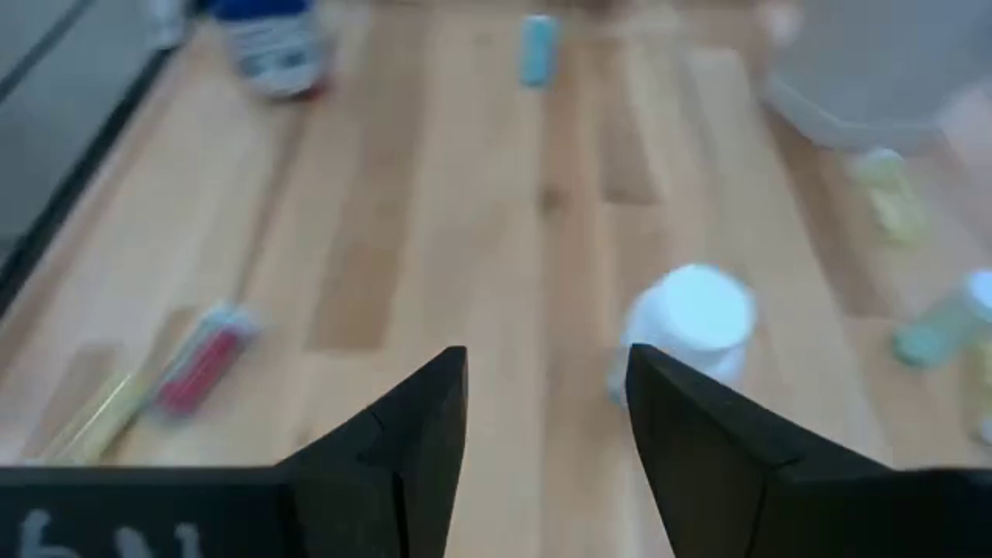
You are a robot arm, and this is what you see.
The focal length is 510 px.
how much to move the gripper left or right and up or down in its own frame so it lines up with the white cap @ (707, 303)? right 2.8 inches, down 0.9 inches
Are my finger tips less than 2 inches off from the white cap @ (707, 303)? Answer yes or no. no
